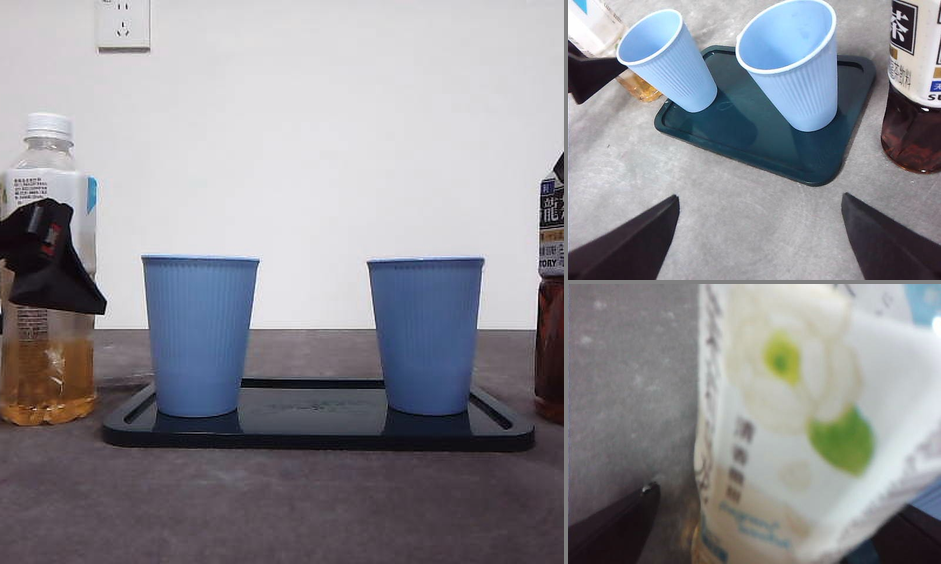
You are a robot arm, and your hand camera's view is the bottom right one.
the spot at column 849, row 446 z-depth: 11.2 centimeters
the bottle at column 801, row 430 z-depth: 11.3 centimeters
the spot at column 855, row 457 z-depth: 11.1 centimeters
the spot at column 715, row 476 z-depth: 10.9 centimeters
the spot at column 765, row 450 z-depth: 10.9 centimeters
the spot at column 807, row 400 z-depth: 12.2 centimeters
